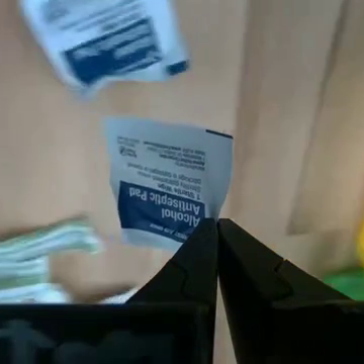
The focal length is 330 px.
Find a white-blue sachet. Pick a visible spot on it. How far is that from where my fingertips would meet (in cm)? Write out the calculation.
Where the fingertips would meet: at (225, 238), depth ≈ 10.9 cm
White-blue sachet: at (169, 182), depth ≈ 10.3 cm
Forward = object depth − fingertip depth = 10.3 − 10.9 = -0.6 cm
Right of the fingertips ≈ -1.8 cm
Down from the fingertips ≈ -1.8 cm
Total distance = √(forward² + right² + down²) = √((-0.6)² + (-1.8)² + (-1.8)²) = 2.6 cm
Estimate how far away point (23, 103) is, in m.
0.135
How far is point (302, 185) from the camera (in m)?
0.193
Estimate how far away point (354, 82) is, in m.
0.164
